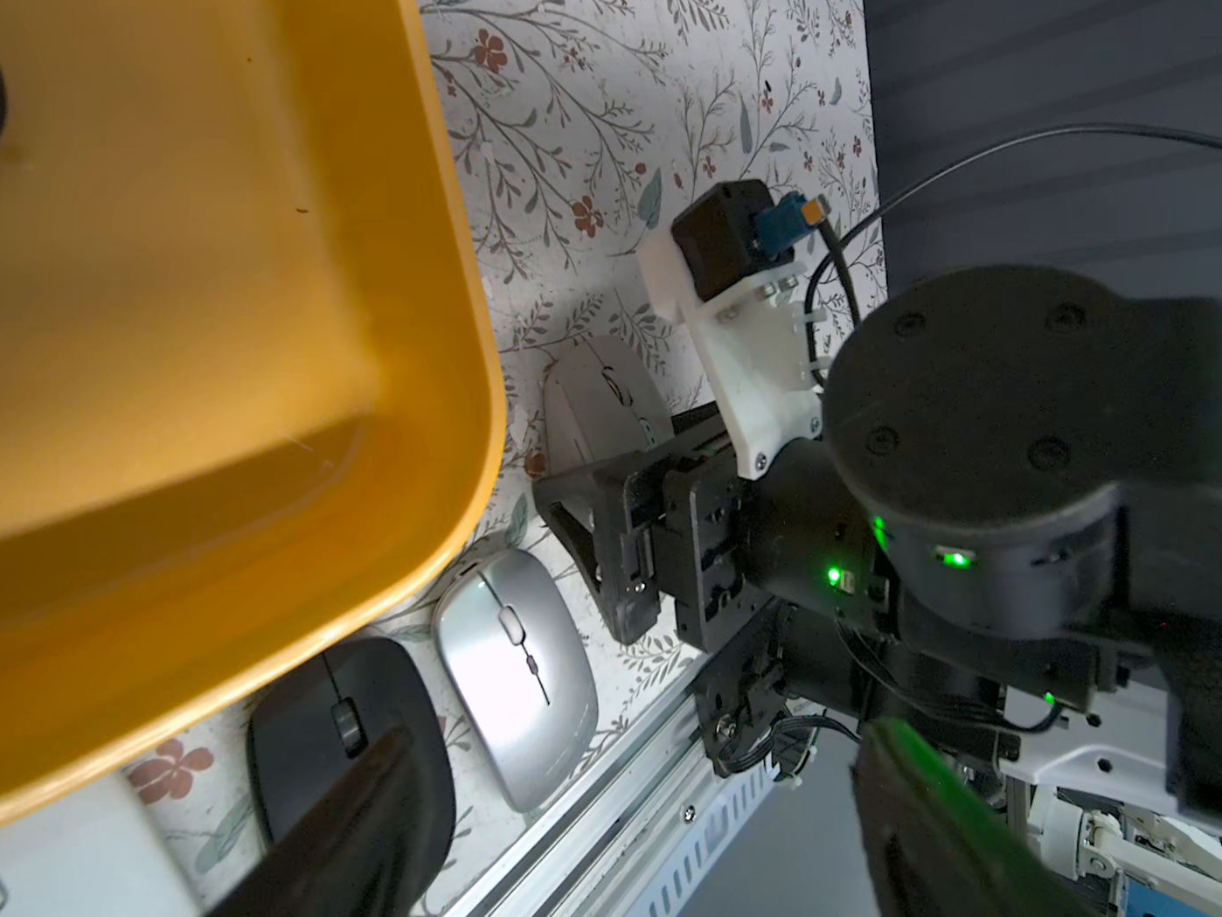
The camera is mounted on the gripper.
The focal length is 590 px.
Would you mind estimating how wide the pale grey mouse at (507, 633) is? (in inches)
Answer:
Looks like 2.1 inches.
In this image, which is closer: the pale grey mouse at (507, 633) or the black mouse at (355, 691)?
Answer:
The black mouse is nearer the lens.
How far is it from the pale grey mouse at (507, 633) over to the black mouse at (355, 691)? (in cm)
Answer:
It's about 5.8 centimeters.
